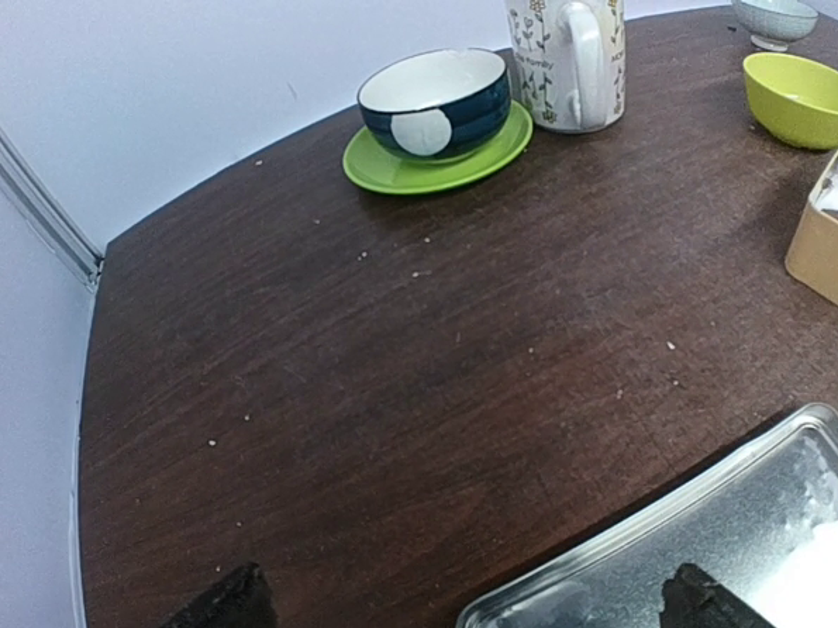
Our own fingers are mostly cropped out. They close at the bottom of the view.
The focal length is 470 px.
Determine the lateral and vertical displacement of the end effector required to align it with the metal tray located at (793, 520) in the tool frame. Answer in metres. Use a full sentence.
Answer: Aligning the claw with the metal tray located at (793, 520) in gripper coordinates takes 0.139m right and 0.045m down.
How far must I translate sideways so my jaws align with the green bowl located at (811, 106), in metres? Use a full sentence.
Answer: The horizontal offset in the image from the tool tip to the green bowl located at (811, 106) is 0.244m right.
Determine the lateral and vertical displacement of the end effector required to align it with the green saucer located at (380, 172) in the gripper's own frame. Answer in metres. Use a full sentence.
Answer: The sideways and vertical offset from the gripper's axis to the green saucer located at (380, 172) is 0.066m left and 0.071m up.
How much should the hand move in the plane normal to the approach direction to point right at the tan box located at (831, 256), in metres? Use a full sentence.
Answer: In the gripper's own frame, pointing the fingers straight at the tan box located at (831, 256) calls for a shift of 0.194m right and 0.052m up.
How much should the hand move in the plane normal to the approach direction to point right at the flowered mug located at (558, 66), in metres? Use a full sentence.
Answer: In gripper coordinates, pointing the fingers straight at the flowered mug located at (558, 66) calls for a shift of 0.064m right and 0.151m up.
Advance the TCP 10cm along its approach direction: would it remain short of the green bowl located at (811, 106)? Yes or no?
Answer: Yes.
